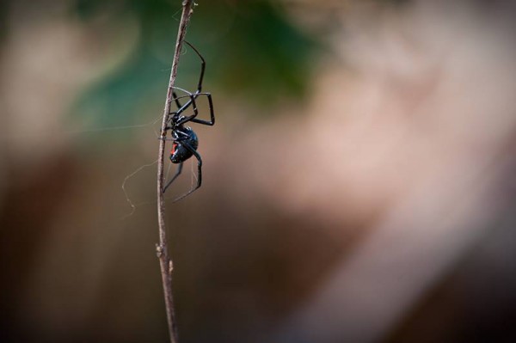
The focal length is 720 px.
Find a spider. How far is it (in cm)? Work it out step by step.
Pixel: (184, 131)
Endpoints: (177, 200), (196, 49)
Size in the image = √((196 − 177)² + (200 − 49)²) = 152 px
Actual size ≈ 4.0 cm
Distance from the camera = focal length × actual size ÷ size in the image = 720 × 4.0 ÷ 152 = 18.9 cm
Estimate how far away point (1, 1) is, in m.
0.213
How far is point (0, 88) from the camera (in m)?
0.247
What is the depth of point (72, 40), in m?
0.225
